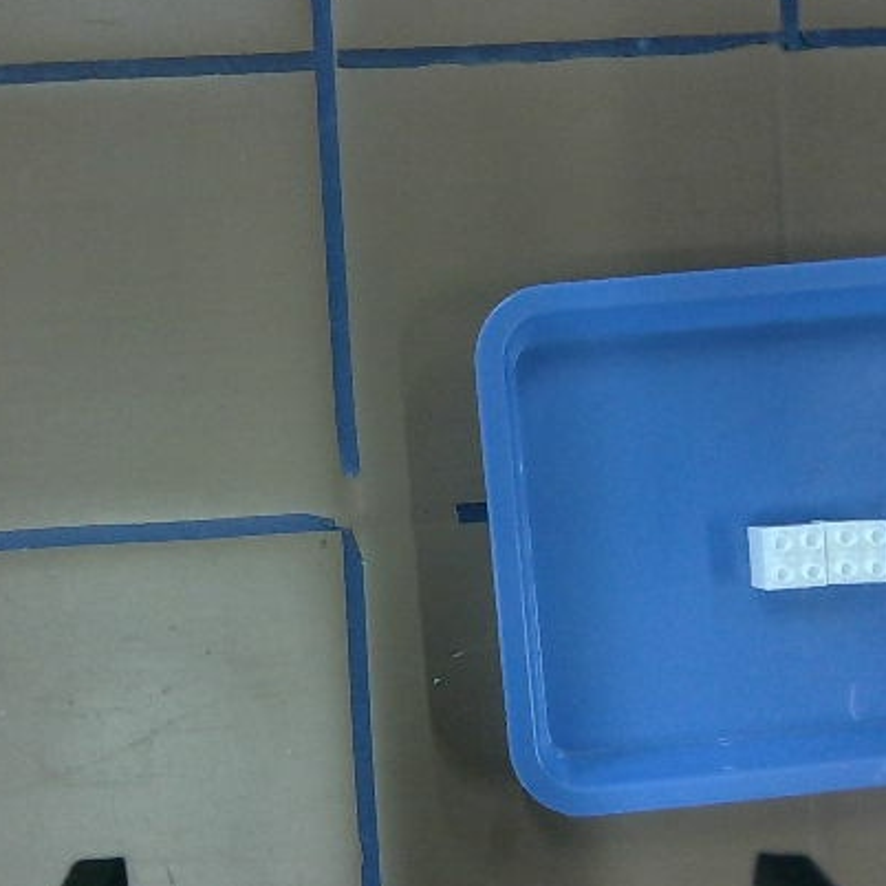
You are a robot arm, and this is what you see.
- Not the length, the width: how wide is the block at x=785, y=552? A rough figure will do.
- 4 centimeters
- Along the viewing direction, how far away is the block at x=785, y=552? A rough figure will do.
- 52 centimeters
